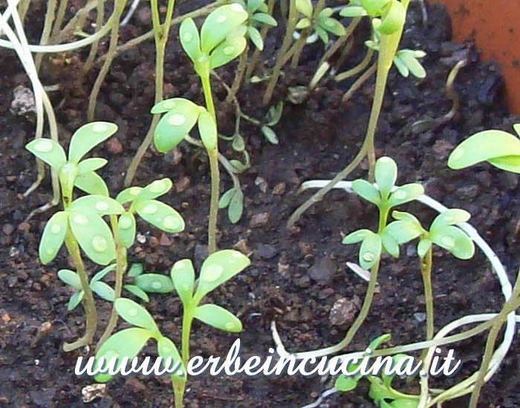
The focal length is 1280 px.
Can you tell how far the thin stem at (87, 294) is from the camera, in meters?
0.229 meters from the camera.
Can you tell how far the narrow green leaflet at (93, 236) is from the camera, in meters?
0.197 meters from the camera.
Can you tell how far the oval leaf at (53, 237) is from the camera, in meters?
0.200 meters from the camera.
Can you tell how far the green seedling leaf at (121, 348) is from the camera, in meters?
0.192 meters from the camera.
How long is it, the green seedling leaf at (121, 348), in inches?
Roughly 0.4 inches at its longest.
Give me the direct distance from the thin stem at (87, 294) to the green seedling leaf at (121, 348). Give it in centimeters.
Around 3.9 centimeters, point to point.
